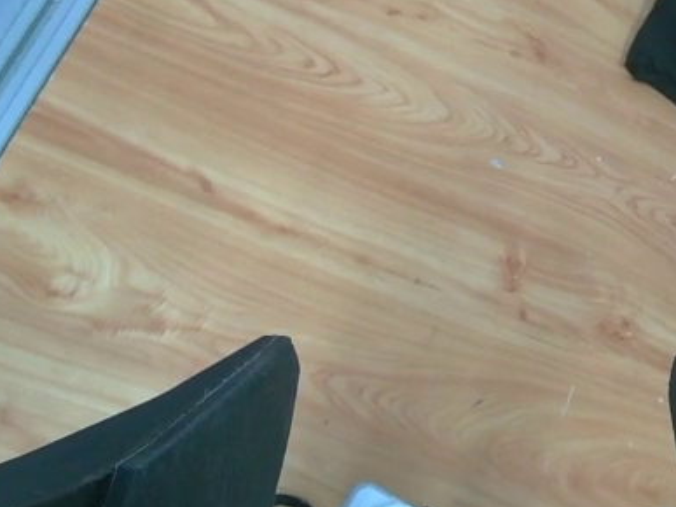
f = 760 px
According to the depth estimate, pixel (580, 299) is fifty-one centimetres from the camera.
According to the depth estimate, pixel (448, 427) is forty-eight centimetres from the camera.
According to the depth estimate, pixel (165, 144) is fifty-one centimetres from the camera.
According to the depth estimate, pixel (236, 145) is fifty-two centimetres from the camera.
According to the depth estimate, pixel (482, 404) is forty-eight centimetres from the camera.
